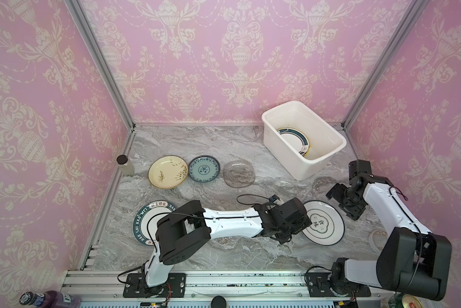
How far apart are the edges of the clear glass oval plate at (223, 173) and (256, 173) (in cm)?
15.3
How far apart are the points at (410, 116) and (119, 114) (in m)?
1.30
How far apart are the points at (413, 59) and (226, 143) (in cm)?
82.5
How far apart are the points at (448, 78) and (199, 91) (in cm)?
92.4
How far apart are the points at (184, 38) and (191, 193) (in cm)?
64.3
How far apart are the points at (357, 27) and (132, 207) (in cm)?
114.8
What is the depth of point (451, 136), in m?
0.70
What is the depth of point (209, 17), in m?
0.85
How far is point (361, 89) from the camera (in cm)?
109.3
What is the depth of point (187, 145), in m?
1.15
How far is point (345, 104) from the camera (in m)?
1.18
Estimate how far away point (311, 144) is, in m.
1.13
